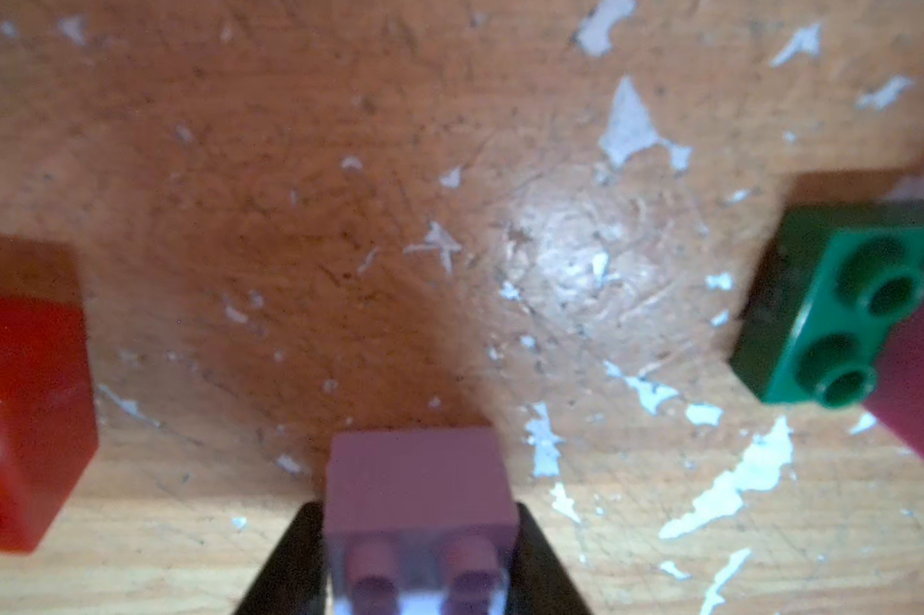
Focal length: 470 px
From the lens, the lilac lego brick at pixel (421,526) is about 7.3 centimeters away.
The left-right offset of the lilac lego brick at pixel (421,526) with respect to the end effector is 0.2 centimeters to the right.
